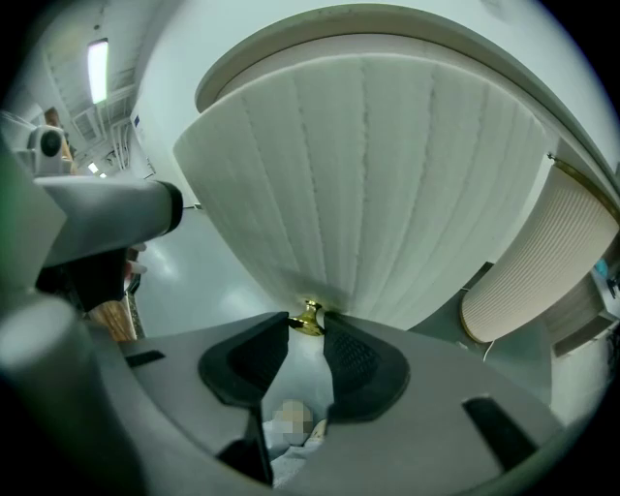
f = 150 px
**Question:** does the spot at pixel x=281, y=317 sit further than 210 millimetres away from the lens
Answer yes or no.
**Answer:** No.

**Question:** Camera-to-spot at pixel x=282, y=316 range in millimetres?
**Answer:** 100 millimetres.

